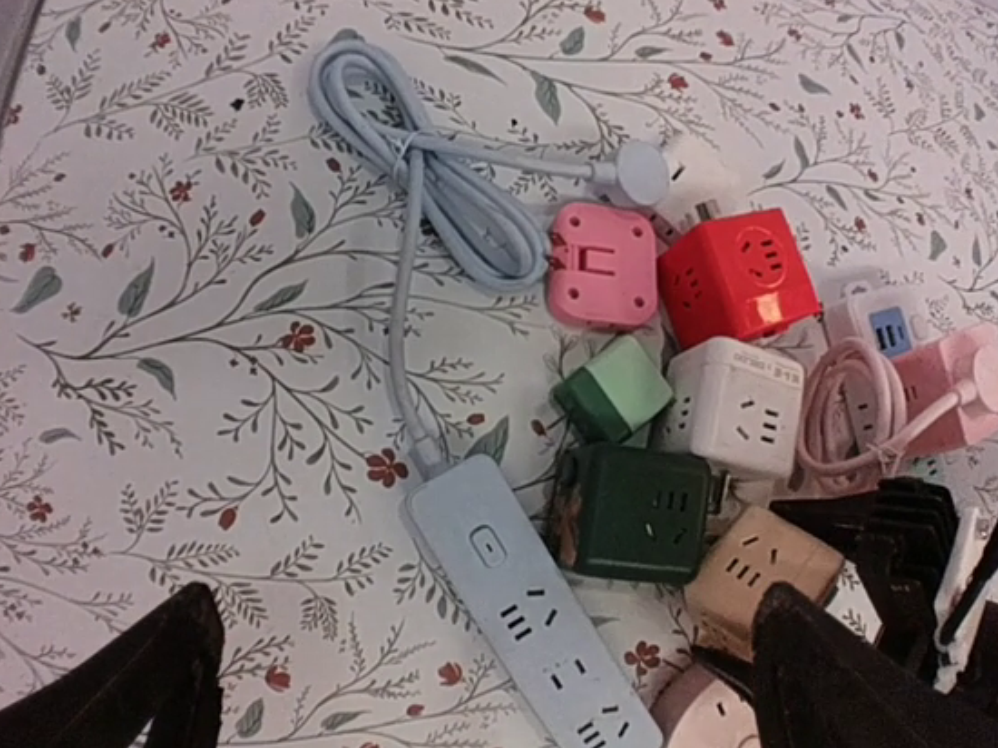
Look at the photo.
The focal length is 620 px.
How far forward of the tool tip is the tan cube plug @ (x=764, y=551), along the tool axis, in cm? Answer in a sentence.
The remaining forward travel before the fingers are even with the tan cube plug @ (x=764, y=551) is 11.7 cm.
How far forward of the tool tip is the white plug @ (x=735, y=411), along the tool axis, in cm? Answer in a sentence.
The remaining forward travel before the fingers are even with the white plug @ (x=735, y=411) is 15.7 cm.
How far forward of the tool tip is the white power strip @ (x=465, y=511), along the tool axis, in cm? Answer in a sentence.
The remaining forward travel before the fingers are even with the white power strip @ (x=465, y=511) is 13.6 cm.
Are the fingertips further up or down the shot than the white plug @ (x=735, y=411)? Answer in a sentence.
In the shot, the fingertips appear further down.
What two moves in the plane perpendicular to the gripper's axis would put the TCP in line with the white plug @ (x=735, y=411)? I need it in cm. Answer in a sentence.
The sideways and vertical offset from the gripper's axis to the white plug @ (x=735, y=411) is 11.2 cm to the right and 6.4 cm down.
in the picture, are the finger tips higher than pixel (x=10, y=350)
No.
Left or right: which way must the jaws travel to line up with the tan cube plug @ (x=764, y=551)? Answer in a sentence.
To bring the tool in line with the tan cube plug @ (x=764, y=551), nudge it right.
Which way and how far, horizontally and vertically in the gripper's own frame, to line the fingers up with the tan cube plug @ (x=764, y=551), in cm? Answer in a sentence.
The alignment correction needed for the tan cube plug @ (x=764, y=551) in the gripper frame is 12.5 cm to the right and 11.4 cm down.
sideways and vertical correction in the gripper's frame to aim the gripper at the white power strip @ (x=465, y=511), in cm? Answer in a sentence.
The alignment correction needed for the white power strip @ (x=465, y=511) in the gripper frame is 1.0 cm to the left and 9.9 cm down.
